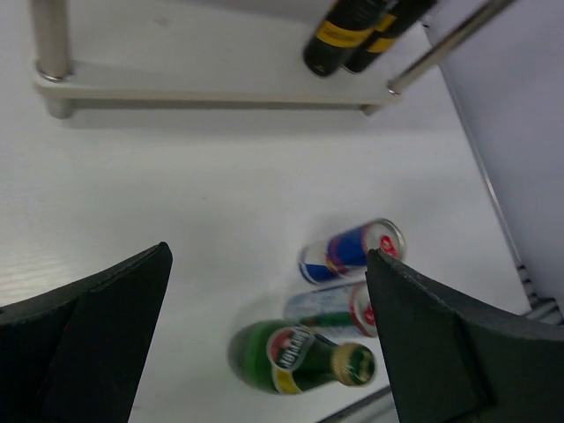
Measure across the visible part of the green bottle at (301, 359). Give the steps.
Actual span ≈ 5.2 cm
Edges: (297, 393), (306, 327)
Span in the image = √((306 - 297)² + (393 - 327)²) = 67 px
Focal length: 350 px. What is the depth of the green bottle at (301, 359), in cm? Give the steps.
Depth = focal length · actual span / span in the image = 350 · 5.2 / 67 = 27.2 cm
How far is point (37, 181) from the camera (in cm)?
33.3
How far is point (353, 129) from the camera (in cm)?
57.3
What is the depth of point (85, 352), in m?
0.087
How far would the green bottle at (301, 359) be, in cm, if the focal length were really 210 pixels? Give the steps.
Depth = focal length · actual span / span in the image = 210 · 5.2 / 67 = 16.3 cm
